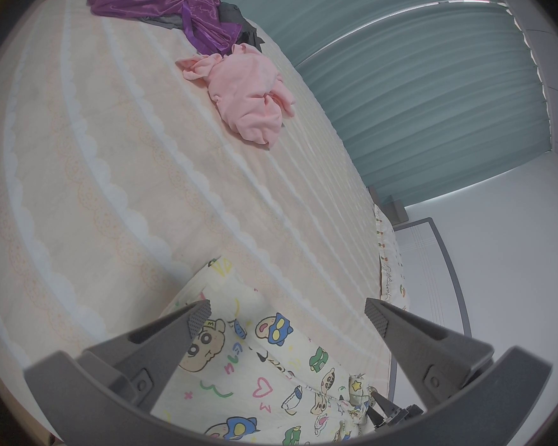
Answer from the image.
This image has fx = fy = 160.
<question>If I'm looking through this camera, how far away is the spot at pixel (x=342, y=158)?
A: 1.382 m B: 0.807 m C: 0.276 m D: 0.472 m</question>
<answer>B</answer>
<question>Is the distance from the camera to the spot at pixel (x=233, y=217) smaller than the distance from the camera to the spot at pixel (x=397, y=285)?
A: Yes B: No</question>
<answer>A</answer>
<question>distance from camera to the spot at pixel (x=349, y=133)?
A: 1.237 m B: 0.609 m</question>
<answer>A</answer>
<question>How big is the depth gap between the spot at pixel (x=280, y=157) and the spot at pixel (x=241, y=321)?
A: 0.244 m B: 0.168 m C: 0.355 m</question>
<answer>B</answer>
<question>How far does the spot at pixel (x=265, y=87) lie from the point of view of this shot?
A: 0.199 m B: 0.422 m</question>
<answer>A</answer>
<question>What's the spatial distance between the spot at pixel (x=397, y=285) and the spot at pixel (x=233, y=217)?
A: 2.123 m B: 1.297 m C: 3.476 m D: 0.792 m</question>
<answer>D</answer>
